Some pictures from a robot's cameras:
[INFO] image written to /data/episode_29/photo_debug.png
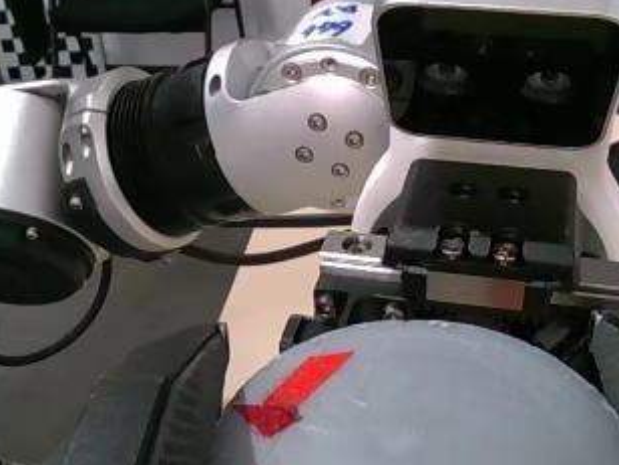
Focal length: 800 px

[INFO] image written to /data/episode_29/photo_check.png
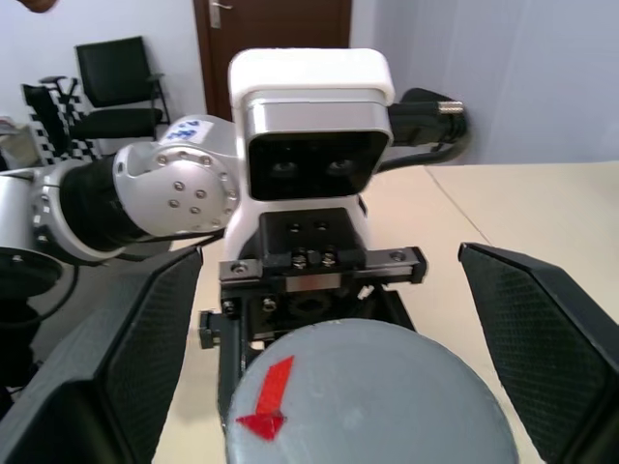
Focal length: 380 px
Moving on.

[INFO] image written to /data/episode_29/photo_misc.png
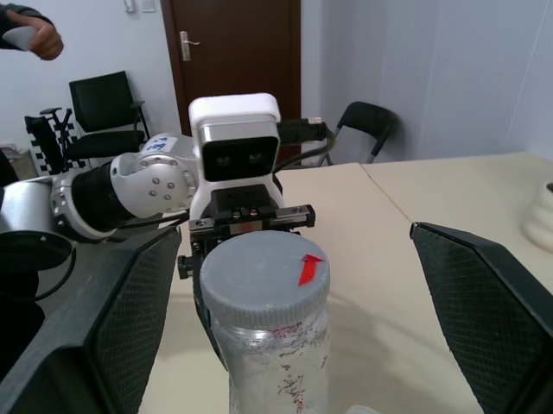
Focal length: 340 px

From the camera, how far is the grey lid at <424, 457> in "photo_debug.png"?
Approx. 81 mm
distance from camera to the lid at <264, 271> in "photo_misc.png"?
Approx. 118 mm
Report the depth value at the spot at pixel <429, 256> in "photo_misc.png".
Approx. 93 mm
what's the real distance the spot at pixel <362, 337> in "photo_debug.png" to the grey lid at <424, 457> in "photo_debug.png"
Approx. 21 mm
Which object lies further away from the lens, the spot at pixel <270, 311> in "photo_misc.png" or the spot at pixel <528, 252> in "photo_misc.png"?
The spot at pixel <528, 252> in "photo_misc.png"
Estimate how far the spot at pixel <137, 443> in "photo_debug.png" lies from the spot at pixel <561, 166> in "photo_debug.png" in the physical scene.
Approx. 123 mm
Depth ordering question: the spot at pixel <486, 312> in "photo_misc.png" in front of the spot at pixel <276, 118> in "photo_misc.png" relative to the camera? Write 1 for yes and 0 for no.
1
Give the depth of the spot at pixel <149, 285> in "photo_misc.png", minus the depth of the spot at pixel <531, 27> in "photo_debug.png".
-49 mm
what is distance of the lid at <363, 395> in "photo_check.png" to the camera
Approx. 68 mm
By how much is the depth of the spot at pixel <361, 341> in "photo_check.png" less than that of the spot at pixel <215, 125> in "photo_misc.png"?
100 mm
